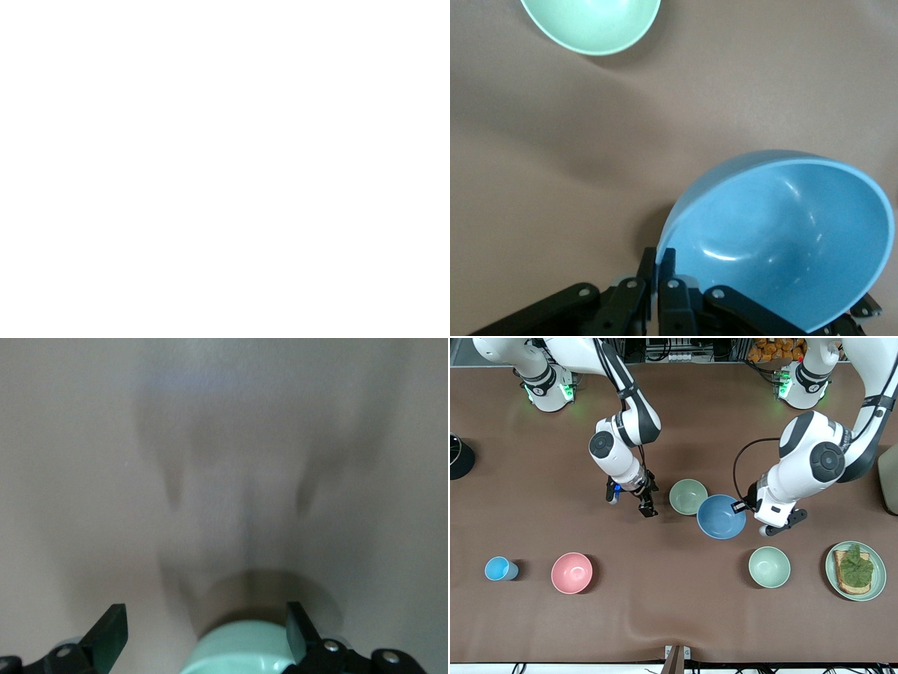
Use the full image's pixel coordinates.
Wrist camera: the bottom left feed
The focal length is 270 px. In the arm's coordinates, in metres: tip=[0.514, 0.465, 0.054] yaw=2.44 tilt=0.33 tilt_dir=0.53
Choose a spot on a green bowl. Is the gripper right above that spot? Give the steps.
Green bowl: at (241, 650)
Where the gripper would land: (218, 556)
Error right in the image ≈ 0.020 m
Error up in the image ≈ -0.036 m
Image right, in the arm's axes = (cos(yaw), sin(yaw)) = (cos(2.44), sin(2.44)) = (-0.764, 0.645)
Image up, in the arm's axes = (-sin(yaw), cos(yaw)) = (-0.645, -0.764)
Move = error right × image right + error up × image up = 0.020 × (-0.764, 0.645) + (-0.036) × (-0.645, -0.764) = (0.008, 0.040) m
Target = tip + move = (0.514, 0.465) + (0.008, 0.040) = (0.522, 0.505) m
Distance to move = √(0.008² + 0.040²) = 0.041 m
Lined up (within 0.02 m)? 0.041 ≥ 0.02, so no
